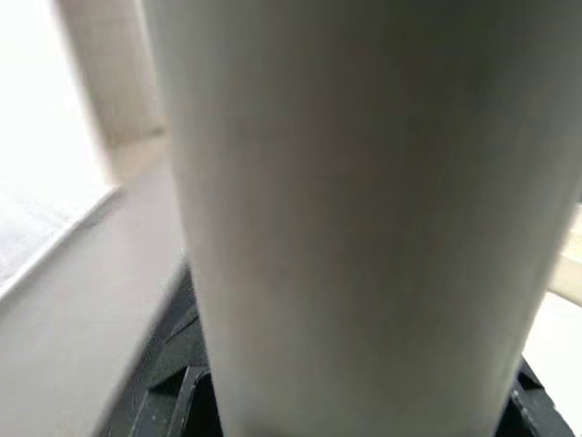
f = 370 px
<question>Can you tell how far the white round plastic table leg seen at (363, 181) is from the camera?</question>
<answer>approx. 1.6 in</answer>
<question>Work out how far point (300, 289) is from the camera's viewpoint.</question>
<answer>approx. 1.9 in</answer>
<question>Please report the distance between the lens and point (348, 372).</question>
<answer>approx. 2.1 in</answer>
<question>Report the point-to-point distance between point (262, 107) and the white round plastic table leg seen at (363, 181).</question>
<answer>approx. 0.5 in</answer>
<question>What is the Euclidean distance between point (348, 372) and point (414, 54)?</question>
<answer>approx. 1.6 in</answer>
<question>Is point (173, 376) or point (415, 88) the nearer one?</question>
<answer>point (415, 88)</answer>
